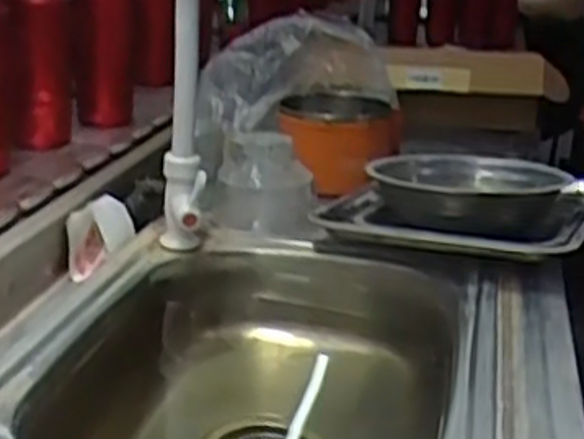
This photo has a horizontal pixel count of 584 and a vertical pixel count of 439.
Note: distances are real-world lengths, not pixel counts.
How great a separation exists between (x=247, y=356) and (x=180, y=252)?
132 millimetres

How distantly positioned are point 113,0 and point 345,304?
1.602 ft

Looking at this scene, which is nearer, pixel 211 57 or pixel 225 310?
pixel 225 310

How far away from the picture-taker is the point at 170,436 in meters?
0.869

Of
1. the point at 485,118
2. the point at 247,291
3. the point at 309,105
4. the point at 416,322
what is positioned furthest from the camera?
the point at 485,118

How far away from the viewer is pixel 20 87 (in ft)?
3.367

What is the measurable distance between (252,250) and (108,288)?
160mm

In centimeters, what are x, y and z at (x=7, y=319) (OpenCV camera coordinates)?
(-24.3, 8.5, 79.8)

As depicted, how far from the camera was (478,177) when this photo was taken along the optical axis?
100.6cm

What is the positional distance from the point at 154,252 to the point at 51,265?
0.095 m

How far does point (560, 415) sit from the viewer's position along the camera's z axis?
0.634 m

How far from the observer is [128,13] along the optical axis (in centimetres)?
118.9

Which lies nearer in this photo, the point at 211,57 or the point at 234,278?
the point at 234,278

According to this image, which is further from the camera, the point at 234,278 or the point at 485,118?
the point at 485,118

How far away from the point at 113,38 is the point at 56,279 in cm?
41.0

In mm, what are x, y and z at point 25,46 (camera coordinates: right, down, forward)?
(-284, -184, 1005)

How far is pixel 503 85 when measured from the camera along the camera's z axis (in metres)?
1.347

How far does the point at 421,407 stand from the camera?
75.2cm

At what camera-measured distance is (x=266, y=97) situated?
1.046 meters

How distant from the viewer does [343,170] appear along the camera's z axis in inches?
40.12

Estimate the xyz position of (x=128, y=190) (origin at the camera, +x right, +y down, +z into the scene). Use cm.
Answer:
(-17.4, -3.1, 99.6)

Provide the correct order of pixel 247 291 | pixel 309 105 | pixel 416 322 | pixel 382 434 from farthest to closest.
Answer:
pixel 309 105 → pixel 247 291 → pixel 416 322 → pixel 382 434
